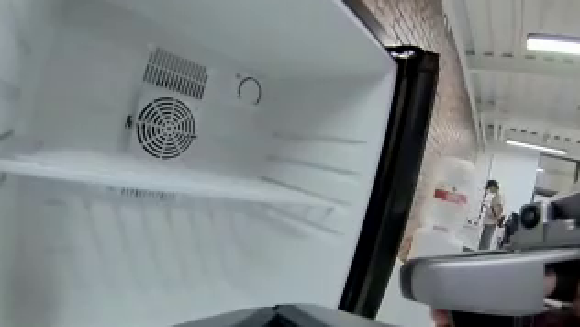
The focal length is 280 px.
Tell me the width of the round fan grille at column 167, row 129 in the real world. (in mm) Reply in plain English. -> The physical width of the round fan grille at column 167, row 129 comes out to 83 millimeters.
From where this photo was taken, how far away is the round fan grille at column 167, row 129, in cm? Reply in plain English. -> From where the picture was taken, the round fan grille at column 167, row 129 is about 37.1 centimeters away.
